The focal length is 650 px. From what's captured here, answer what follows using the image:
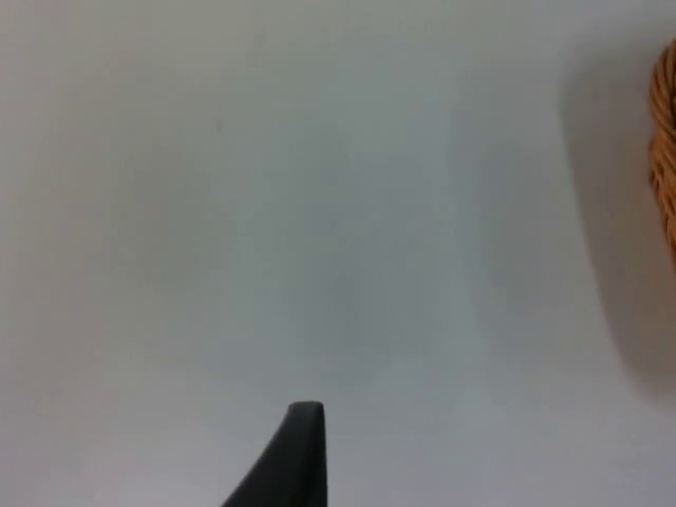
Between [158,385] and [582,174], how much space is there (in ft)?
0.81

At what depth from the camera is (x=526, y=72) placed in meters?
0.36

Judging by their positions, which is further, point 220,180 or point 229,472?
point 220,180

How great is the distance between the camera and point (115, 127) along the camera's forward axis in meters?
0.35

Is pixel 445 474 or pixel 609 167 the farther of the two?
pixel 609 167

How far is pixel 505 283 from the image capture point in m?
0.34

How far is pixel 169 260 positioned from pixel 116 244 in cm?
2.9

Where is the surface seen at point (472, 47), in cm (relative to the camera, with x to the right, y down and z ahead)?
(7.2, -12.0, 35.8)

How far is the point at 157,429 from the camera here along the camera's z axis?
325 mm

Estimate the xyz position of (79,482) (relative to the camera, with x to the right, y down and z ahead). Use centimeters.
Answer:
(-12.9, 10.6, 32.0)

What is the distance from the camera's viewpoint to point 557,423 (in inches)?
12.92

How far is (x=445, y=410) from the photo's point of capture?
32.8cm

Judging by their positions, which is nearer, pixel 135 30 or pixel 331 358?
pixel 331 358

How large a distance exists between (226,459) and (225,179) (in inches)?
5.68

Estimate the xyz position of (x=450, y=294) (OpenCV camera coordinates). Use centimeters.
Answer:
(5.6, 1.5, 33.7)

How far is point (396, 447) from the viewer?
32.5cm

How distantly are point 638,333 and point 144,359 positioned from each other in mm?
253

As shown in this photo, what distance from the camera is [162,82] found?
1.155ft

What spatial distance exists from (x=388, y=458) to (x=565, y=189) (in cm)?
16.9

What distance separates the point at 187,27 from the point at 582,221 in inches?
9.34

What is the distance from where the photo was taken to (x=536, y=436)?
32.7 centimetres
